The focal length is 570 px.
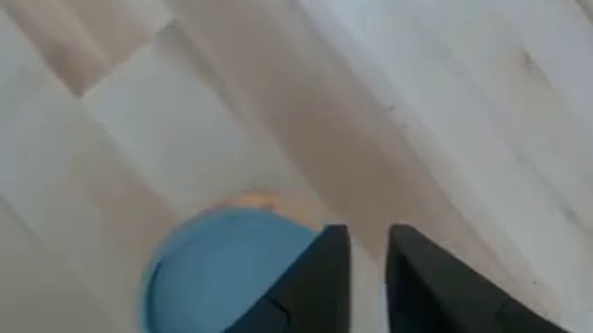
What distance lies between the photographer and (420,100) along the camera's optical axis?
195mm

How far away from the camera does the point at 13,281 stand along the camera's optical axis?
203 millimetres

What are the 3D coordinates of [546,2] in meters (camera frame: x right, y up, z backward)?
(0.086, 0.057, -0.191)

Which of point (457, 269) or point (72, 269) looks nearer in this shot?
point (457, 269)

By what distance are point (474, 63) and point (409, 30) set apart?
2.5 centimetres

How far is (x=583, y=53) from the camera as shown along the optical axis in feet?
0.63

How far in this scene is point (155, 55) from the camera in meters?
0.19

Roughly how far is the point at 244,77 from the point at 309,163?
3.7cm

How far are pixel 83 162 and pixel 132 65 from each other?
0.04 meters

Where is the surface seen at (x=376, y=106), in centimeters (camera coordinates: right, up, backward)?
(2.8, 2.1, -19.5)

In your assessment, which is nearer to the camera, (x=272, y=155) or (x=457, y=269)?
(x=457, y=269)

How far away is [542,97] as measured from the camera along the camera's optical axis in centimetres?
19.4

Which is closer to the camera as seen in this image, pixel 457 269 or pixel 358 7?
pixel 457 269

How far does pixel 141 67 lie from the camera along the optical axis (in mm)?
195

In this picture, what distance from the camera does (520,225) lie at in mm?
199

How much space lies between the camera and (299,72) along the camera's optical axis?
0.637ft

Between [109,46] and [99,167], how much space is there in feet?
0.14
